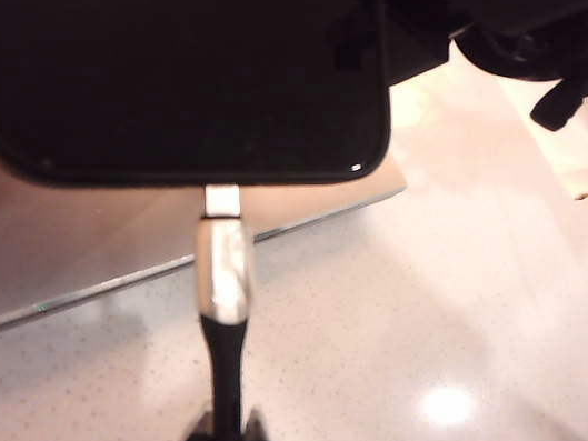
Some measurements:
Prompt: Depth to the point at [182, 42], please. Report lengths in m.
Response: That's 0.085 m.

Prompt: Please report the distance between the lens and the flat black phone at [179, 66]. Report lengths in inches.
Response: It's roughly 3.3 in from the lens.

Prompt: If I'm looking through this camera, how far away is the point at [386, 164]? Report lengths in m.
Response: Maybe 0.280 m.

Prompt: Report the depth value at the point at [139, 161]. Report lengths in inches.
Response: About 3.1 in.

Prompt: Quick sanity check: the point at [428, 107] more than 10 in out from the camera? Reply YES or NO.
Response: YES

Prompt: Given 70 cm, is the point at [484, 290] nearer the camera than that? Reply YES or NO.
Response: YES

